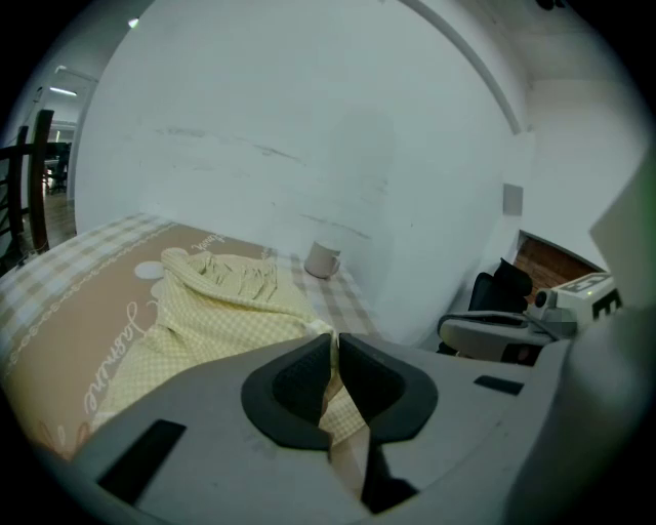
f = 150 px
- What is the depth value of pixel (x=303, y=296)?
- Estimated at 324 millimeters.
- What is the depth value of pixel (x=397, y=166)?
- Estimated at 468 millimeters.
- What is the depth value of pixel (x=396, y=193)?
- Estimated at 509 millimeters.
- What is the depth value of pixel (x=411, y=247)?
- Estimated at 631 millimeters.
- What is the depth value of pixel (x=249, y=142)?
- Estimated at 339 millimeters.
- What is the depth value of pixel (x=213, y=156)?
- Estimated at 327 millimeters.
